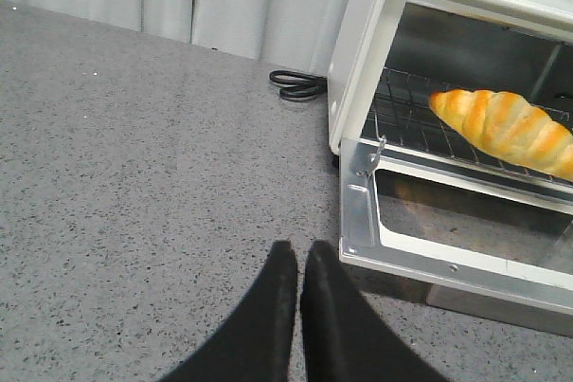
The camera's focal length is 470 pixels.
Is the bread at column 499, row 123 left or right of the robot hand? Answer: right
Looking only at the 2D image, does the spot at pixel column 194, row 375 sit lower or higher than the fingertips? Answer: lower
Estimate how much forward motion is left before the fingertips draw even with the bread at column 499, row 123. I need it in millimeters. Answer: 288
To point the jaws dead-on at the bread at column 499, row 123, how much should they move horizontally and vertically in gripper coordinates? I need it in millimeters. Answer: 175 right, then 56 down
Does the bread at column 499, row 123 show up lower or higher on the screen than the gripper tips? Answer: higher
